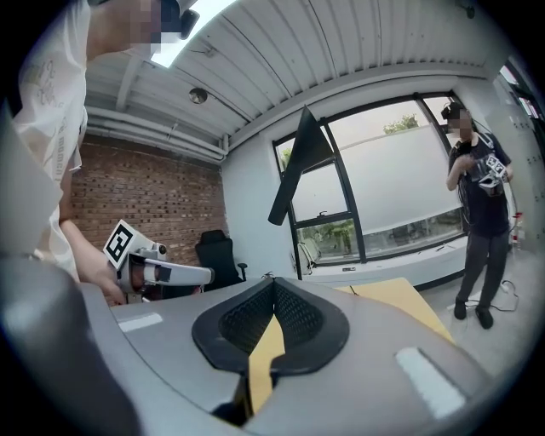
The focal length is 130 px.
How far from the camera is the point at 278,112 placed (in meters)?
1.624

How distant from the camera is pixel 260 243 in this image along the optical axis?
194.8 centimetres

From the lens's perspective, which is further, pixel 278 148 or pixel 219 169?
pixel 219 169

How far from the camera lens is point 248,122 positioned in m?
1.910

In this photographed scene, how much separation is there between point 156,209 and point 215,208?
97.1 centimetres

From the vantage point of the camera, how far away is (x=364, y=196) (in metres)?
1.485

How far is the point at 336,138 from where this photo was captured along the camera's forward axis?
164.5cm

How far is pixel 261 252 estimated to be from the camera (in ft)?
6.335

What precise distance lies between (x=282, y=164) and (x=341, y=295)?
2.189 meters

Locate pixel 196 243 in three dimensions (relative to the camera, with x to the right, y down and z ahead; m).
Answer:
(-1.161, 0.433, 1.726)

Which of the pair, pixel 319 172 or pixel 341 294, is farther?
pixel 319 172

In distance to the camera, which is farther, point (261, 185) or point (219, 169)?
point (219, 169)

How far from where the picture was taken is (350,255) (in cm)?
162.0

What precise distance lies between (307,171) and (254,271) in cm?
180.0

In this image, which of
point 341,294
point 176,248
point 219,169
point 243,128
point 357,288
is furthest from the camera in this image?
point 219,169

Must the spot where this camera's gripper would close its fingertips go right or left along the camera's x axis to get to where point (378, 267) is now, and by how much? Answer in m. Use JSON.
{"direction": "right", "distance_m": 1.208}

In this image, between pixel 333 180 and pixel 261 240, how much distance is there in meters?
1.365

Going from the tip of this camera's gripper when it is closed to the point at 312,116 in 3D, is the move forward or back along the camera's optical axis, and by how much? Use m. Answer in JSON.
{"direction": "forward", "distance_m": 0.122}

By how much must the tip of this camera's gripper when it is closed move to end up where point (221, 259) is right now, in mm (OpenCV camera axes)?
(-700, 548, 1515)

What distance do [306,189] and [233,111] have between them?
1.666 meters

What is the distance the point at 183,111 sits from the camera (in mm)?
1306

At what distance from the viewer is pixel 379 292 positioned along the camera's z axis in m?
0.386

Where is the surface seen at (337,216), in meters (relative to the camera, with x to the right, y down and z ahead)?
(0.864, 0.023, 1.640)

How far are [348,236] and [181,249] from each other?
231.4 cm

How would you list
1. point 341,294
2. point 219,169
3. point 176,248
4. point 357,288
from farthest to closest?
point 219,169
point 176,248
point 357,288
point 341,294

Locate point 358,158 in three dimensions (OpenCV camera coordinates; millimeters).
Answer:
(1163, -779, 1512)

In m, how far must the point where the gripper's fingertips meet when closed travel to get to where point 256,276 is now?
2.117
